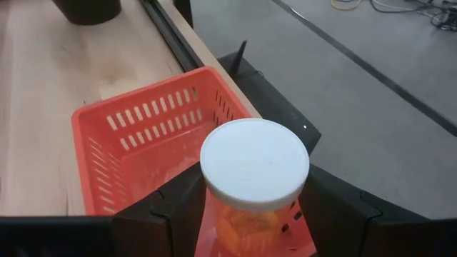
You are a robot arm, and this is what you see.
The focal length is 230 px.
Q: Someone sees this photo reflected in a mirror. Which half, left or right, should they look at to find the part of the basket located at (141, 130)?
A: right
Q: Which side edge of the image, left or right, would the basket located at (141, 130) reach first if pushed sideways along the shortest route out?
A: left
